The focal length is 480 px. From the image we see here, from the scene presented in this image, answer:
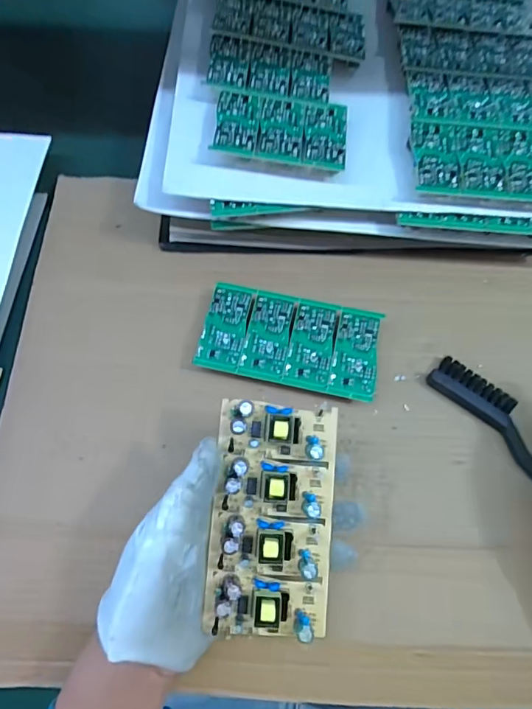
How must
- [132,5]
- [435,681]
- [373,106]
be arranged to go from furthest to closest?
[132,5] > [373,106] > [435,681]

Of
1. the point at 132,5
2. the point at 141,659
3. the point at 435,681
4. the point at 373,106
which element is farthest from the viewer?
the point at 132,5

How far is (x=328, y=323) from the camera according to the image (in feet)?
1.234

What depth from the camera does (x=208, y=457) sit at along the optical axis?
0.272 metres

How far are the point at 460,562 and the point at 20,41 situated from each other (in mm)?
864

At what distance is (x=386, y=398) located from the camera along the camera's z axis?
370mm

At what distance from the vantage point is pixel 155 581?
248 millimetres

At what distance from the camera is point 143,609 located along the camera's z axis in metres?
0.246

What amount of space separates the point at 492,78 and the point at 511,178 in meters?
0.111

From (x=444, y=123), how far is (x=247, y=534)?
339 millimetres

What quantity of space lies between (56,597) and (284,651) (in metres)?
0.158

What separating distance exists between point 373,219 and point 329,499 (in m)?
0.219

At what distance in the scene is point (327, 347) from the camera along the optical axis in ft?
1.210

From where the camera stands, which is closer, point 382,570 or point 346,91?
point 382,570

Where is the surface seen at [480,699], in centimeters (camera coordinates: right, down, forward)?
(13.4, 21.6, 30.1)

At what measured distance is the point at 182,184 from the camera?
1.178 ft

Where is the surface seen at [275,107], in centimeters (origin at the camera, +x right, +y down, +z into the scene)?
(0.7, -19.4, 37.7)

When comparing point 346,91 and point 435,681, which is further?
point 346,91

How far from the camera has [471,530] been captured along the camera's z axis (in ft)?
1.065

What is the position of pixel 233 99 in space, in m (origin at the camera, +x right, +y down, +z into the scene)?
(-0.026, -0.200, 0.376)

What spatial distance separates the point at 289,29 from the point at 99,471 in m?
0.399

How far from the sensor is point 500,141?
0.374 m
